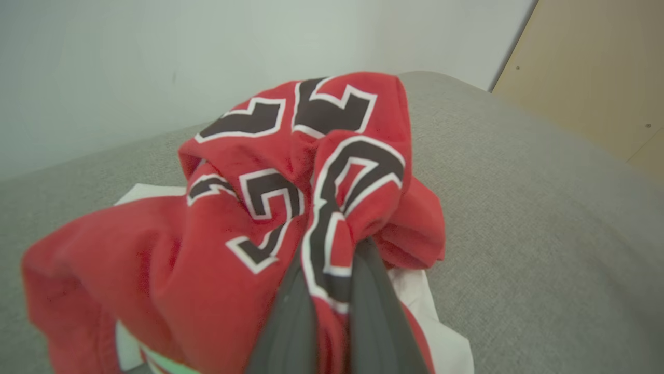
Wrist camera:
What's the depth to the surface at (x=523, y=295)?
0.167 m.

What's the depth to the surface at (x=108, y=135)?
0.366 m.

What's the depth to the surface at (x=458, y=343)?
0.133 m.

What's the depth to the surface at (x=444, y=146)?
0.274 m.

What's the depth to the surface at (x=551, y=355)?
0.145 m.

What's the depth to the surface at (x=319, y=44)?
0.500 m.

